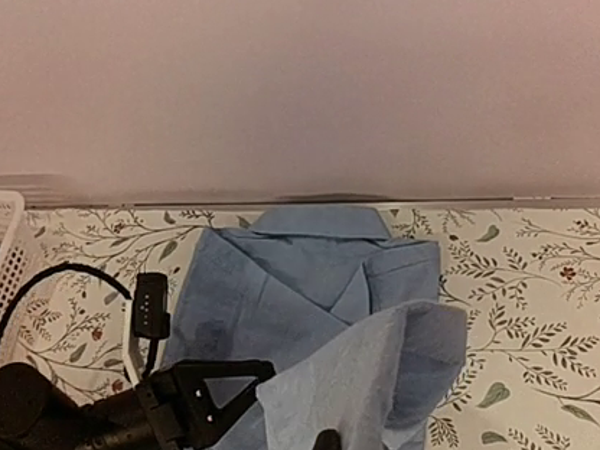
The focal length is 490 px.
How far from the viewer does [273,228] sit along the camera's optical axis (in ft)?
1.741

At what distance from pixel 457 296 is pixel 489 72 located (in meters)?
0.213

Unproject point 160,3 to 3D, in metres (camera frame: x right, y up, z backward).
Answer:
(-0.116, 0.177, -0.361)

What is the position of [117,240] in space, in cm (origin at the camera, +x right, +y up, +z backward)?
(-23.6, -2.1, -60.9)

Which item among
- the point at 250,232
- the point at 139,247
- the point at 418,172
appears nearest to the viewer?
the point at 418,172

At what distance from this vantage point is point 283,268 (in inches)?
20.02

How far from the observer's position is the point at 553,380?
1.271ft

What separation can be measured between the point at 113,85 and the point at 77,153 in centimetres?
15.5

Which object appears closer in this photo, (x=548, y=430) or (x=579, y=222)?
(x=548, y=430)

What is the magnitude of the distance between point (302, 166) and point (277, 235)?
0.257 ft

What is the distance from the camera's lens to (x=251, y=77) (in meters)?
0.420

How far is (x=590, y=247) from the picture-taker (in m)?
0.439

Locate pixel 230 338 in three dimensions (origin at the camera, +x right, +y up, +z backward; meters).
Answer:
(-0.070, -0.113, -0.481)

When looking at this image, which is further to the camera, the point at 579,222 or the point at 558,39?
the point at 579,222

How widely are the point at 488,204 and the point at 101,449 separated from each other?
1.438 feet

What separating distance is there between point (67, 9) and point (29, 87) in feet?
0.454

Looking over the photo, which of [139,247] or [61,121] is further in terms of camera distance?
[139,247]

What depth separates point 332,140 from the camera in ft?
1.560

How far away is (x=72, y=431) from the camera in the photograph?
31.0cm

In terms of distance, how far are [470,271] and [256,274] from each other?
0.218 meters

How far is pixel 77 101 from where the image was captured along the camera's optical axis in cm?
48.4

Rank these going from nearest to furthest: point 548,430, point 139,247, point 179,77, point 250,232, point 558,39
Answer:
1. point 558,39
2. point 548,430
3. point 179,77
4. point 250,232
5. point 139,247

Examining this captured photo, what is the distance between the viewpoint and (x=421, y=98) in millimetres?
407
